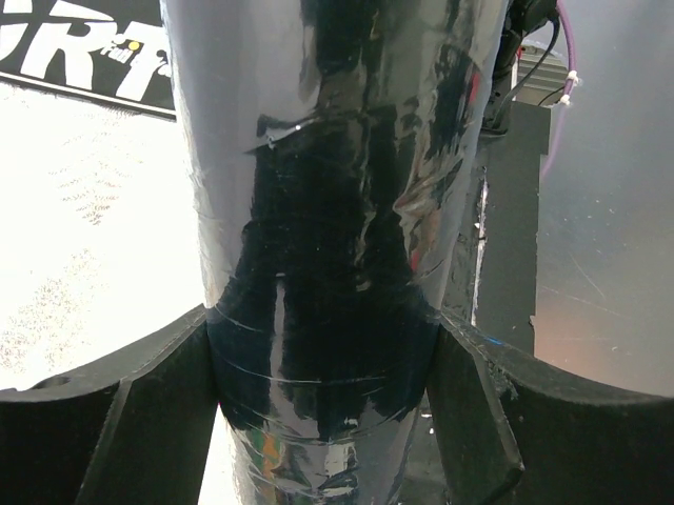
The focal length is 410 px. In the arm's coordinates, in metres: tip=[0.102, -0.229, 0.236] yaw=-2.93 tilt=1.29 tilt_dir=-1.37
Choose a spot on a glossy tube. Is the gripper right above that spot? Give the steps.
Glossy tube: at (331, 115)
Spot straight below the gripper: (324, 306)
Error right in the picture ≈ 0.000 m
Error up in the picture ≈ 0.005 m
Picture right, in the arm's axes = (cos(yaw), sin(yaw)) = (cos(-2.93), sin(-2.93)) = (-0.978, -0.210)
Picture up, in the arm's axes = (-sin(yaw), cos(yaw)) = (0.210, -0.978)
Move = error right × picture right + error up × picture up = 0.000 × (-0.978, -0.210) + 0.005 × (0.210, -0.978) = (0.001, -0.005) m
New position = tip + move = (0.102, -0.229) + (0.001, -0.005) = (0.103, -0.234) m
Distance to move = √(0.001² + (-0.005)²) = 0.005 m
Lined up (within 0.02 m)? 0.005 < 0.02, so yes
